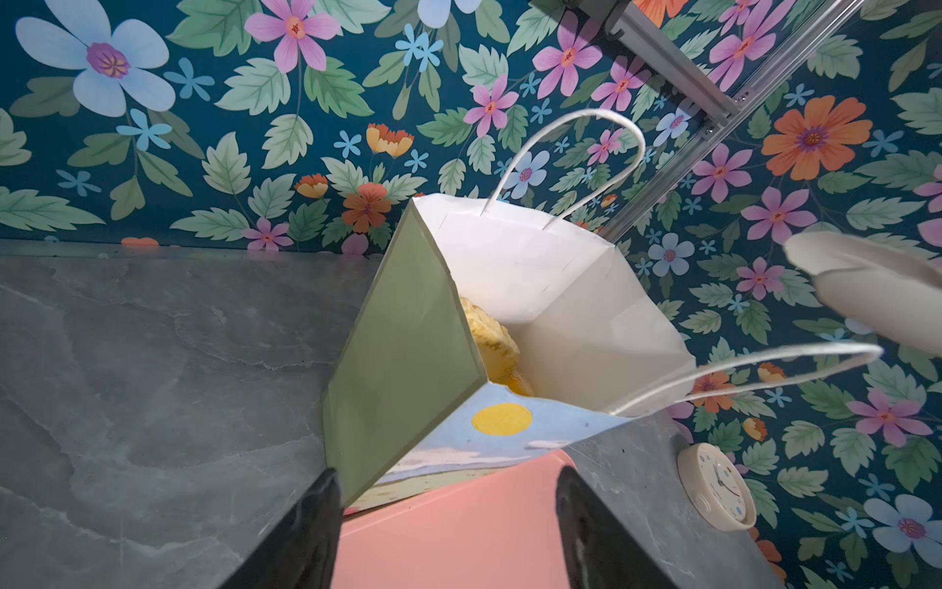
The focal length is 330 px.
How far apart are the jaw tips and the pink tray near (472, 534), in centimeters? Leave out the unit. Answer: 32.5
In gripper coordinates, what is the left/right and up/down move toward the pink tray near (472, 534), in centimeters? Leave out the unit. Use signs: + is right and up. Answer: [2.6, -28.7]
